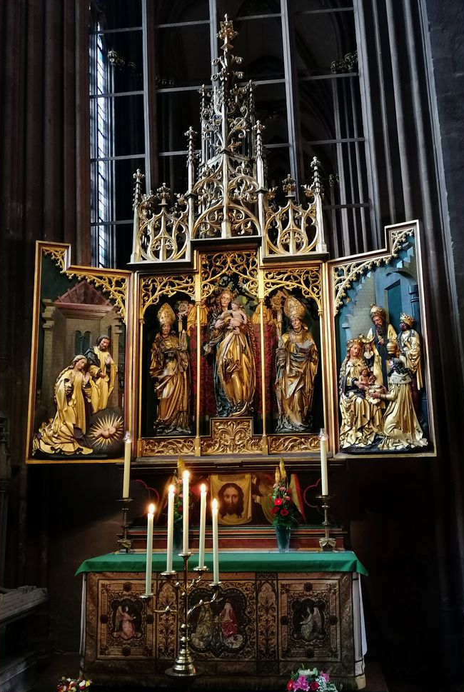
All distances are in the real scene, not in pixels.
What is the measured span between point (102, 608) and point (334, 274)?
4.08m

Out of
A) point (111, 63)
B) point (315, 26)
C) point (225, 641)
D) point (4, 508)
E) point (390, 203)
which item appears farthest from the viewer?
point (315, 26)

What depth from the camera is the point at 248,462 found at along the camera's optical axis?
6.92 m

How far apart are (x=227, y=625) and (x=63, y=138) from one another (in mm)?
6734

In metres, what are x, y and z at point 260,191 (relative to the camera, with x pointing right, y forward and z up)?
(0.32, 7.58, 1.76)

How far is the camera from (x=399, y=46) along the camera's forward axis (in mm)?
8935

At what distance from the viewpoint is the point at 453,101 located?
25.0 ft

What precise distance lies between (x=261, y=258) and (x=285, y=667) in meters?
4.10

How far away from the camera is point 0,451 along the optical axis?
22.9 ft

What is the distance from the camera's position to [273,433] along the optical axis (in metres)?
7.23

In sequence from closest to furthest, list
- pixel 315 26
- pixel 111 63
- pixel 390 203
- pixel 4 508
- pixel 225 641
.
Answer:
pixel 225 641 → pixel 4 508 → pixel 390 203 → pixel 111 63 → pixel 315 26

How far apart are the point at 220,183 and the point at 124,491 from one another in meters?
3.65

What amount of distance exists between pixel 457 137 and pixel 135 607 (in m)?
5.98

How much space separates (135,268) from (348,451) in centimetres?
311

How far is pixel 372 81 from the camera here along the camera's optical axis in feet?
30.0

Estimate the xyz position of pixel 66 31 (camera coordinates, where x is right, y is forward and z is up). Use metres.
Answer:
(-2.39, 9.64, 4.55)

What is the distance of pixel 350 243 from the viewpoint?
15047mm

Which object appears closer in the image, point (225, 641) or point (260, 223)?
point (225, 641)

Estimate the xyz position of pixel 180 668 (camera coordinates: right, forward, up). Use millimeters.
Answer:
(-301, 3933, -1903)

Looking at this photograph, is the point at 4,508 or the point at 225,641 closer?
the point at 225,641

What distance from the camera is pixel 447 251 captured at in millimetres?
7608

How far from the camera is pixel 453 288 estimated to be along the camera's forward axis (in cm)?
734

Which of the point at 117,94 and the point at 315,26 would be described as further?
the point at 315,26
